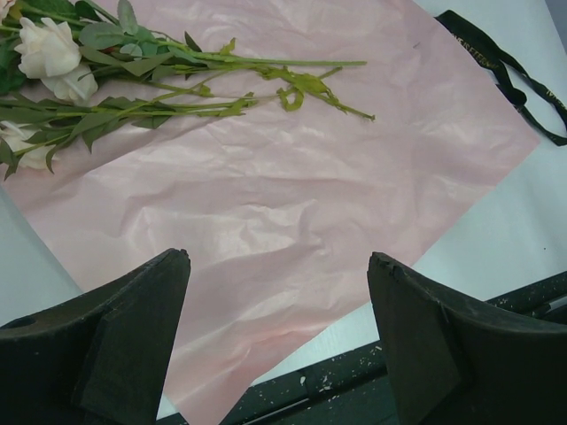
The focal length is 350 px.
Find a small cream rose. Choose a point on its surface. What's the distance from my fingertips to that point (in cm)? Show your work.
Where the fingertips would meet: at (276, 257), depth ≈ 14.9 cm
Small cream rose: at (50, 52), depth ≈ 24.7 cm
Forward = object depth − fingertip depth = 24.7 − 14.9 = 9.8 cm
Right of the fingertips ≈ -16.5 cm
Down from the fingertips ≈ -13.5 cm
Straight-line distance = √(forward² + right² + down²) = √(9.8² + (-16.5)² + (-13.5)²) = 23.5 cm
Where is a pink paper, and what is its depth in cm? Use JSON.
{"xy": [280, 201], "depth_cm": 36.3}
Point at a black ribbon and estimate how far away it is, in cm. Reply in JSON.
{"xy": [475, 40], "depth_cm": 54.5}
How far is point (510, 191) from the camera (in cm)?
51.3
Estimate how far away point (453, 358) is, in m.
0.075
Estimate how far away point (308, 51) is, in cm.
43.2
